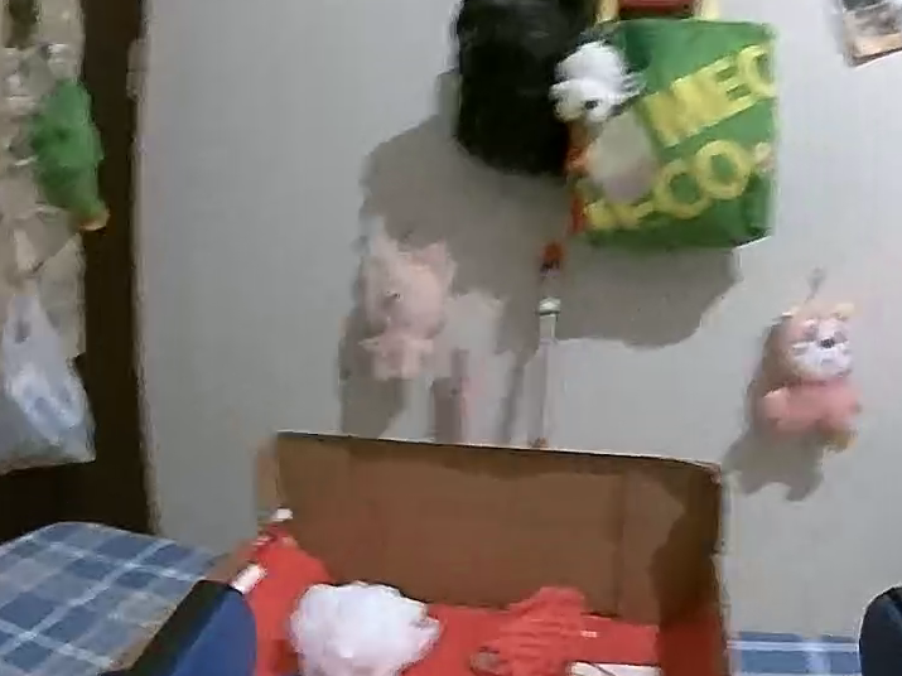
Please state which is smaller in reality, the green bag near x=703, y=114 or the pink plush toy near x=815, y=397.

pink plush toy

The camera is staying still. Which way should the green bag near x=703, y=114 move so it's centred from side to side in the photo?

left

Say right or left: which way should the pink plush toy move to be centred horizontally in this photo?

left

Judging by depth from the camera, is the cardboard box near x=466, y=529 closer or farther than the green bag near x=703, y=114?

closer

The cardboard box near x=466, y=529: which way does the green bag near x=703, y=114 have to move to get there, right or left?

left

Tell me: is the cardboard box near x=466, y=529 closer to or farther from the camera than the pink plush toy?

closer

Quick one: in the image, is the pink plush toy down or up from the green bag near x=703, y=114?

down

